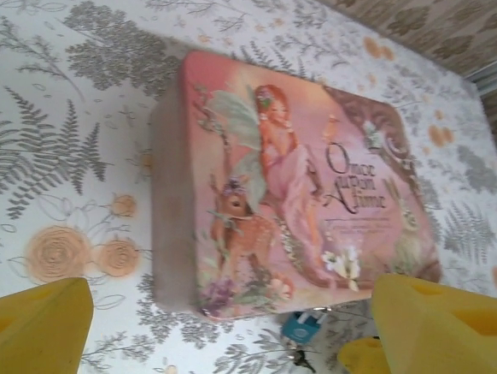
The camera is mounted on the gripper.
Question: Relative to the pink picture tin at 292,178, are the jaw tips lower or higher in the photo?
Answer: lower

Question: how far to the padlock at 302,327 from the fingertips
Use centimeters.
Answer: 21.0cm

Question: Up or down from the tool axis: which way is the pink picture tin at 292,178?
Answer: down

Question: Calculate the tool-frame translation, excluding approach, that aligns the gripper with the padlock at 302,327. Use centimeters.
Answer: right: 6.0cm; down: 16.3cm

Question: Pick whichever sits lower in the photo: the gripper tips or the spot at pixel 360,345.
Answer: the spot at pixel 360,345

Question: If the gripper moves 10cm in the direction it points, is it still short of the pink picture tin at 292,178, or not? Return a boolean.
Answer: true

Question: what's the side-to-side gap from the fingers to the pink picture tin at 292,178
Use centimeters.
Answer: right: 4.5cm

